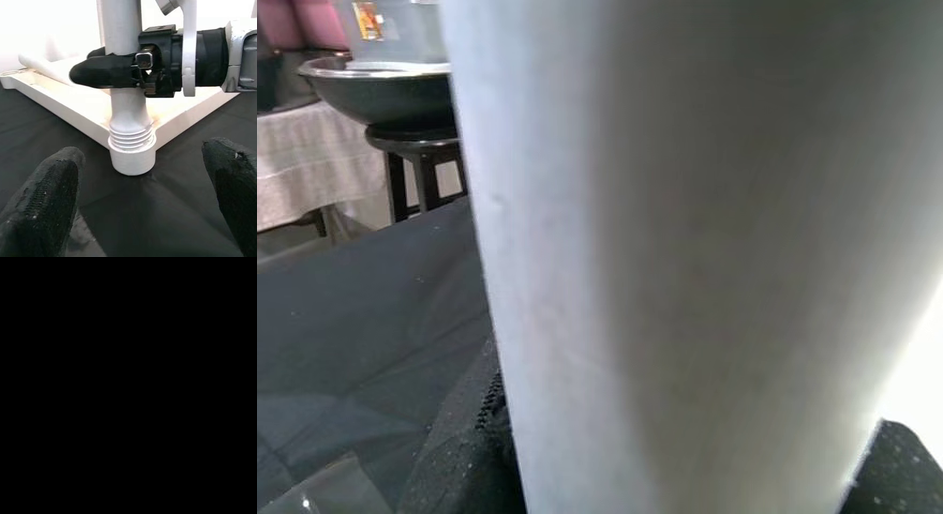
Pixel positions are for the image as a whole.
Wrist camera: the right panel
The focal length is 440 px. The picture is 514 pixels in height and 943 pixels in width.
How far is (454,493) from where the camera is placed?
2.32 inches

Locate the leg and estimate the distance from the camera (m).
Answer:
(686, 246), 0.045 m

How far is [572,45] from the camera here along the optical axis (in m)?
0.04

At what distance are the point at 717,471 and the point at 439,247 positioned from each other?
346mm

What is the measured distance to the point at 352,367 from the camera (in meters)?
0.25

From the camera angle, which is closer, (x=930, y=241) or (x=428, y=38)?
(x=930, y=241)

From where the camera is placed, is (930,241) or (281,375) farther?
(281,375)

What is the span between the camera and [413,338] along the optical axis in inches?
10.65

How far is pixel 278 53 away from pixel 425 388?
0.94 m

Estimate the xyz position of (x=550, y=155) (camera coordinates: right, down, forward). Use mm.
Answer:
(-5, -10, 45)

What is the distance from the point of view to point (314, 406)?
22.8 cm

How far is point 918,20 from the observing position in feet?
0.12

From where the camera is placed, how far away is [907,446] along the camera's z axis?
0.06 m

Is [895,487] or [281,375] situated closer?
[895,487]

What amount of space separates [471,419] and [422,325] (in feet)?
0.77

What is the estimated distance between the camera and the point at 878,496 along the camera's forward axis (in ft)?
0.20

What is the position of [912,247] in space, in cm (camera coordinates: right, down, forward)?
(3.5, -0.1, 4.8)

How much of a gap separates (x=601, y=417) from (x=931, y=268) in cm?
4.4
